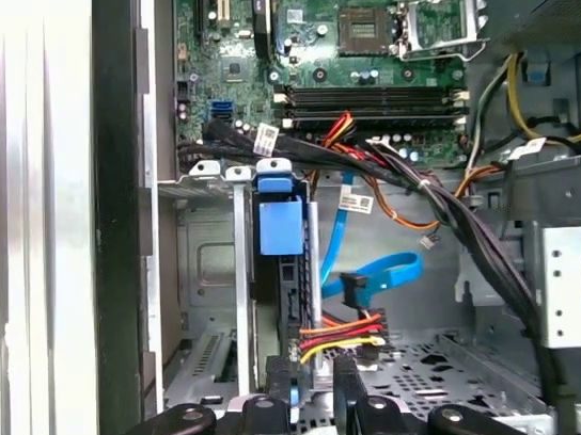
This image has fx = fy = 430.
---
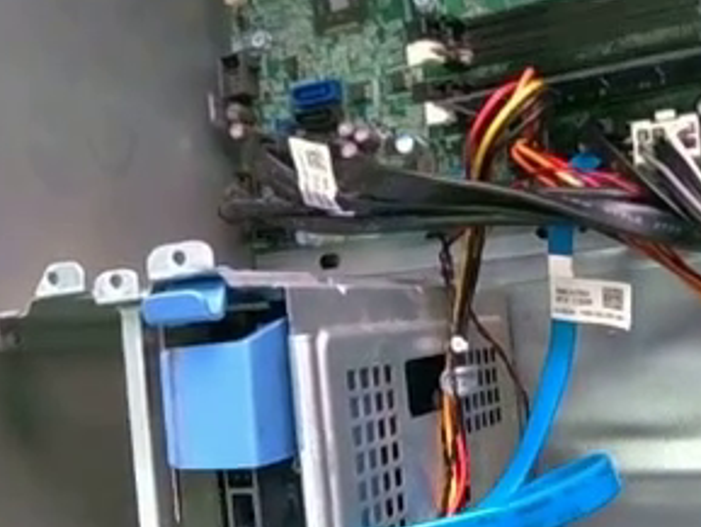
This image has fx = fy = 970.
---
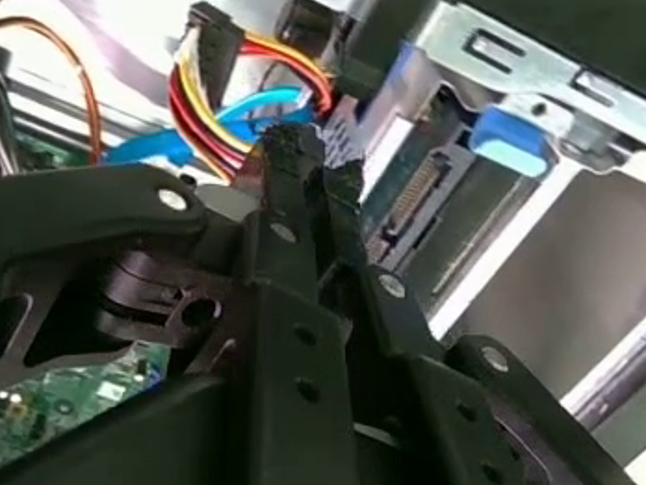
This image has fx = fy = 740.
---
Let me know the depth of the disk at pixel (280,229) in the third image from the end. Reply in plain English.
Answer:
Roughly 211 mm.
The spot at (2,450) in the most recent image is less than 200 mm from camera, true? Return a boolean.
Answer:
false
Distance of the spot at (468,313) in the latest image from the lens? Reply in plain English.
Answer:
310 mm.
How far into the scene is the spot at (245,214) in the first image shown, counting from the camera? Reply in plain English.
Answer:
Somewhere near 215 mm.
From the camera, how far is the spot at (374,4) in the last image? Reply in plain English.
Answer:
The camera is 141 mm from the spot at (374,4) in the last image.
